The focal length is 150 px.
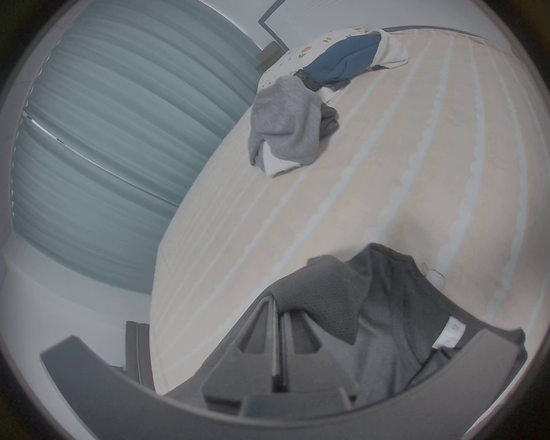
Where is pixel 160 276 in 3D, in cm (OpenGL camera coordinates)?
(-68.5, -33.3, -72.1)

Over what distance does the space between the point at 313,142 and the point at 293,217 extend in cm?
12.4

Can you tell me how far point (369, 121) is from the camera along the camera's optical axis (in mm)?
198

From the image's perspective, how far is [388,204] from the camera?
143mm

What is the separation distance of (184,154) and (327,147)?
1335 mm

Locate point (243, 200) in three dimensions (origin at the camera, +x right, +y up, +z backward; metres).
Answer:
(-0.076, 0.048, -0.357)

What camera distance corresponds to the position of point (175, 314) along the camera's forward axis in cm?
39.3

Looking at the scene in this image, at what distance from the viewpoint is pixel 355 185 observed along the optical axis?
0.18m

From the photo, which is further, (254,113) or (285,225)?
(254,113)

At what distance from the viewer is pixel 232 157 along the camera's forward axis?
1.910 feet

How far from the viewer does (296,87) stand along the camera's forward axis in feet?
0.69

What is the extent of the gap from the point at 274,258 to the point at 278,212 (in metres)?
0.08

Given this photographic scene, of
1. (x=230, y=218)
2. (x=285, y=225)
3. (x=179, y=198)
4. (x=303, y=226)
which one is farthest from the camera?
(x=179, y=198)

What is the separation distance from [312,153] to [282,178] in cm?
8.2

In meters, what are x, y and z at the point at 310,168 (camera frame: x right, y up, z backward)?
(0.063, 0.093, -0.249)

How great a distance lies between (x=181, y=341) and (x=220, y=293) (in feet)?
0.85

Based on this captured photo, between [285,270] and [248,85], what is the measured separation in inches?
61.16

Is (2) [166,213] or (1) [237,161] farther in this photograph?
(2) [166,213]

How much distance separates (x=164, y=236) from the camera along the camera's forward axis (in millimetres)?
1064

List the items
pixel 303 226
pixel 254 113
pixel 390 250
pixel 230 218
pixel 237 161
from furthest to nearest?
pixel 237 161 > pixel 230 218 > pixel 254 113 > pixel 303 226 > pixel 390 250

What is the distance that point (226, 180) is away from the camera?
511 millimetres

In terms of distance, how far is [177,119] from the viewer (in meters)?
0.94

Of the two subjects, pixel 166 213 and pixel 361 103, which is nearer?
pixel 361 103
